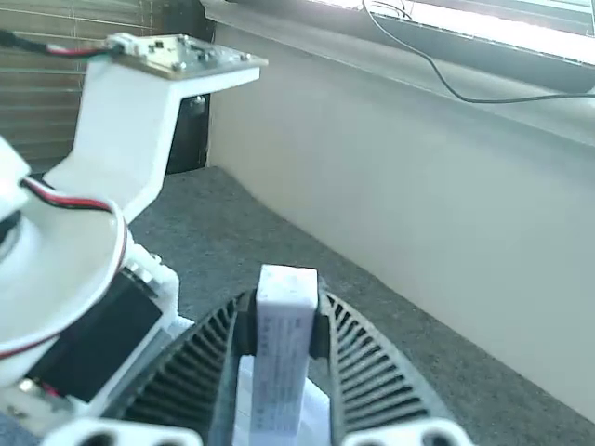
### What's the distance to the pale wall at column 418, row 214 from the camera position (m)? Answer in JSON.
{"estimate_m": 0.484}

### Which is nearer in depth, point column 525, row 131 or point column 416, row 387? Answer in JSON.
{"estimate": "point column 416, row 387"}

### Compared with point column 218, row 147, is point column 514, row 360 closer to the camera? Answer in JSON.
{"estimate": true}

